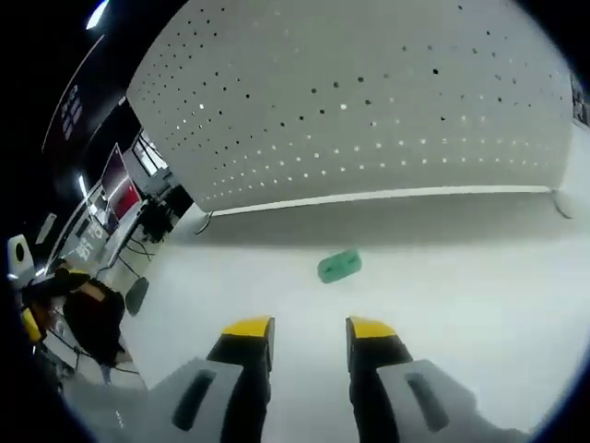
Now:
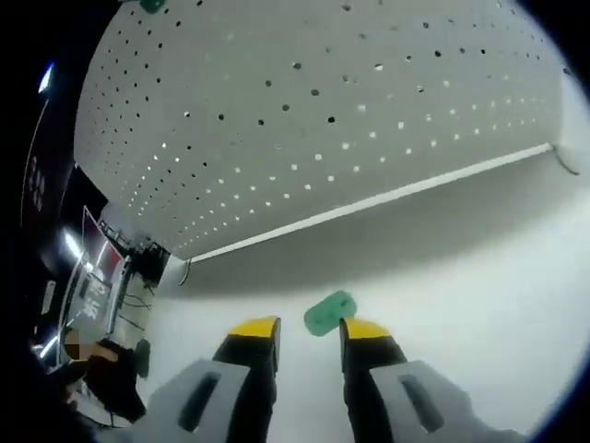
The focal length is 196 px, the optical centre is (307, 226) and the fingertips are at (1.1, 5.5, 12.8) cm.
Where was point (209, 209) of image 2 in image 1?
[240, 171]
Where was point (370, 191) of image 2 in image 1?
[385, 185]
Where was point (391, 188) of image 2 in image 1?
[402, 187]
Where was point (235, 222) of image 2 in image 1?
[259, 188]
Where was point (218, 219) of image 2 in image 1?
[245, 181]
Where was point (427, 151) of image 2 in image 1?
[438, 165]
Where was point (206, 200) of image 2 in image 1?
[240, 164]
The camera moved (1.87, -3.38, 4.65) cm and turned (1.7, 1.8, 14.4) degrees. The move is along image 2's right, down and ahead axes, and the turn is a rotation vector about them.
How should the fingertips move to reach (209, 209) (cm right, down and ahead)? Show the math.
Match in image 1: (240, 171)
Lens distortion: too large to triangulate
Depth by eye ≈ 22.5 cm
Right of the camera ≈ -12.4 cm
Down from the camera ≈ -2.3 cm
Offset = (right, down, depth) - fingertips = (-12.4, -2.3, 22.5) - (1.1, 5.5, 12.8) = (-13.5, -7.8, 9.7) cm
Between the fingers? no
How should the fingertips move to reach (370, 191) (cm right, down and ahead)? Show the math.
Match in image 1: (385, 185)
Lens distortion: too large to triangulate
Depth by eye ≈ 18.6 cm
Right of the camera ≈ 6.3 cm
Down from the camera ≈ -3.5 cm
Offset = (right, down, depth) - fingertips = (6.3, -3.5, 18.6) - (1.1, 5.5, 12.8) = (5.2, -9.0, 5.8) cm
Between the fingers? no
